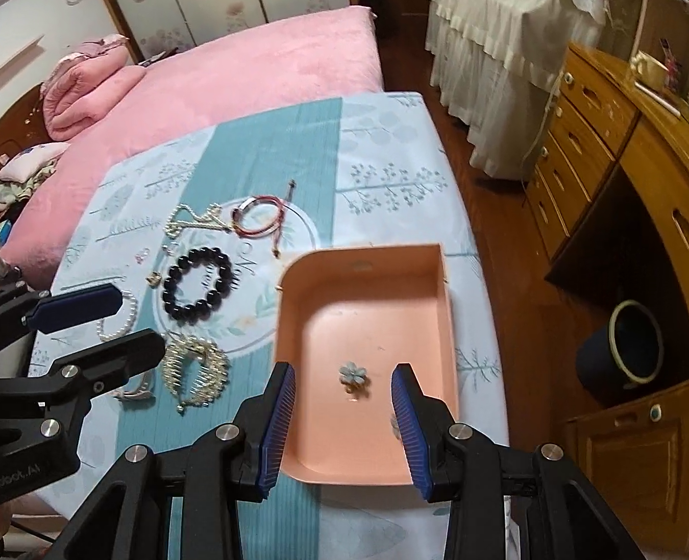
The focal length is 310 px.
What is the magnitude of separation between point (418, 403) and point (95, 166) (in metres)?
1.326

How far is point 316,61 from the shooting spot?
880 mm

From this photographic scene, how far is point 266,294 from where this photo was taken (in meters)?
0.302

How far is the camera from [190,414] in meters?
0.250

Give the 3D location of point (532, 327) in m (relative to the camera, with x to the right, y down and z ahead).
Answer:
(0.616, 0.147, 0.886)

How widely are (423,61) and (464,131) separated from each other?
104.8cm

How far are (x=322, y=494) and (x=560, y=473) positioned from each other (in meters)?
0.206

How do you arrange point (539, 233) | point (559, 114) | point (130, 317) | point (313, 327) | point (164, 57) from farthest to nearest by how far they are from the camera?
point (164, 57) → point (539, 233) → point (559, 114) → point (130, 317) → point (313, 327)

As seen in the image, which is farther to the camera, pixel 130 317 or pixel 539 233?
pixel 539 233

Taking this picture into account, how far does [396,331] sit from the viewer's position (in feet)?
0.865

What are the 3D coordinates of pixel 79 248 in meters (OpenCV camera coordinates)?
(-0.476, -0.065, 0.413)

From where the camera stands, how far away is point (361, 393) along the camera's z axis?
242 mm

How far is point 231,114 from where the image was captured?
0.765 metres

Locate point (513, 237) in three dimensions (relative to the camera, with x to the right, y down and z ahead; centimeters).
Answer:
(63.7, -16.7, 105.9)

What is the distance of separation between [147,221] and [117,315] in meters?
0.153

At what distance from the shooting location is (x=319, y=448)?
0.729 ft

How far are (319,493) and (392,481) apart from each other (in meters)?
0.067

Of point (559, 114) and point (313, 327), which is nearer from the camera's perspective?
point (313, 327)

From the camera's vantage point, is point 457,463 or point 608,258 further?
point 608,258

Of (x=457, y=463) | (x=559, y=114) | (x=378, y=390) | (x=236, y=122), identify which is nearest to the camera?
(x=457, y=463)

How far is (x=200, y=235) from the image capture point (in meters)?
0.359

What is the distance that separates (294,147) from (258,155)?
0.182ft

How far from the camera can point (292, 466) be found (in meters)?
0.198
